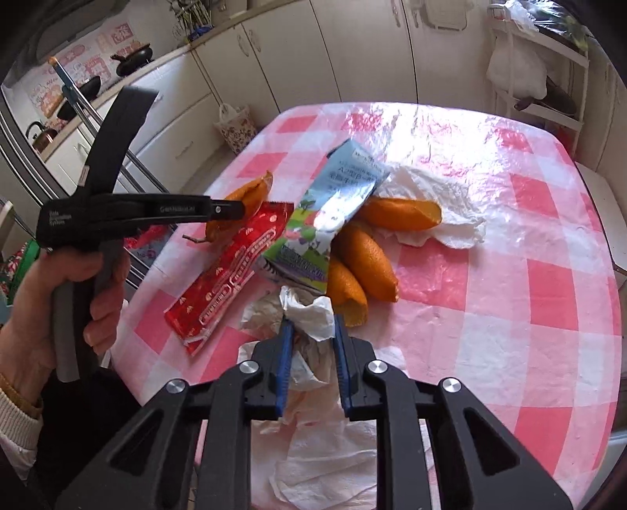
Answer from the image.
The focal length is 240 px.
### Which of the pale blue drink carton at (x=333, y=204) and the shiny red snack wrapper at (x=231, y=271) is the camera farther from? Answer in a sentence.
The shiny red snack wrapper is the farther one.

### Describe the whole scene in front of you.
A round table with a pink and white checked cover stands in a kitchen, with a pile of crumpled tissues, a red wrapper, a light blue and green package and some orange pieces on it. Your black gripper jaws reach in from the bottom, and a person's hand on the left holds another black gripper device over the table. White cabinets and a small white shelf rack are in the background.

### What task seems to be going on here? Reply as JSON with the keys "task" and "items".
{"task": "clearing rubbish off a table", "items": ["crumpled white tissues", "red wrapper", "light blue and green package", "orange peel-like pieces"]}

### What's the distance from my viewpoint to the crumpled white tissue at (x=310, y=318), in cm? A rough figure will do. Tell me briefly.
12 cm or so.

